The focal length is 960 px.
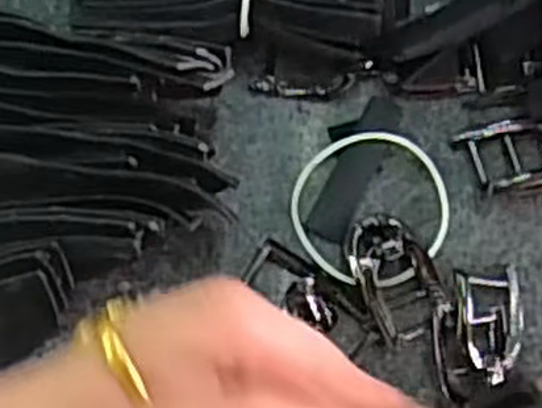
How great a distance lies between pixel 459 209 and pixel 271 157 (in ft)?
0.193

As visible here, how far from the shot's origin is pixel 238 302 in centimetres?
15.9

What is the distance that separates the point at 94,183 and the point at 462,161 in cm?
11.5

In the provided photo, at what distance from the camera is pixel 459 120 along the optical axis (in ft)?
0.977

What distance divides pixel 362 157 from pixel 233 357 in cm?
14.6

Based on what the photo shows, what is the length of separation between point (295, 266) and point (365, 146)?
4.3 centimetres

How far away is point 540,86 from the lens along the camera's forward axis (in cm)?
29.3

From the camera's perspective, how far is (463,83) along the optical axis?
30.0cm

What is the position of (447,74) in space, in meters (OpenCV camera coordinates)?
(0.055, -0.041, 0.301)

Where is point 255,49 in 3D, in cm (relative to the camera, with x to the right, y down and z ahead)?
(-0.5, -4.9, 30.0)

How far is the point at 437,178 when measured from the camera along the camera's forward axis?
0.954 ft

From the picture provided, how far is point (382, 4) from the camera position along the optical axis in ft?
0.890

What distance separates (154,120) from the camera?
0.858ft

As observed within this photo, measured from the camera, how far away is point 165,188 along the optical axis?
0.252 meters

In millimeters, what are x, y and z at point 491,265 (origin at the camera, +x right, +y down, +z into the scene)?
(65, 18, 288)

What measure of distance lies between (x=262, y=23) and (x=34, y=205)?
86 millimetres

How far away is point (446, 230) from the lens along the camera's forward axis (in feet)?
0.949

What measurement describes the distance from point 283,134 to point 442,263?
0.061 meters
